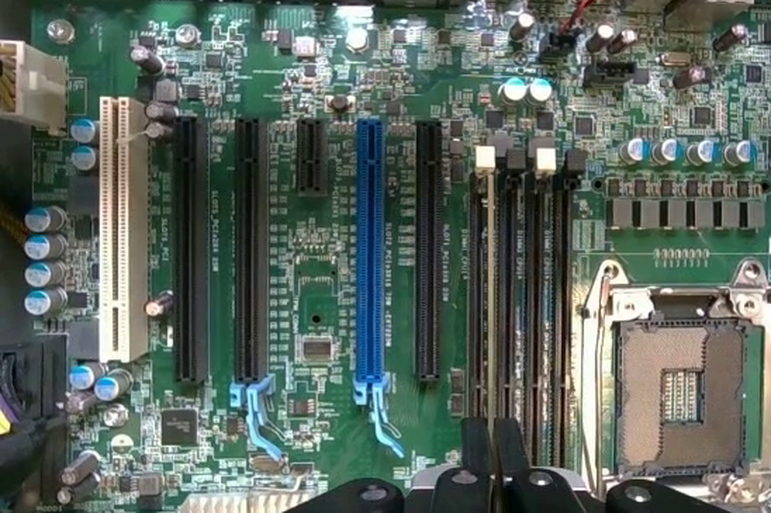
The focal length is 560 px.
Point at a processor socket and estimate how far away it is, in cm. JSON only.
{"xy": [684, 390], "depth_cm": 20.9}
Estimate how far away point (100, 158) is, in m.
0.185
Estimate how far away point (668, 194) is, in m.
0.209
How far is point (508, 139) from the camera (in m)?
0.203
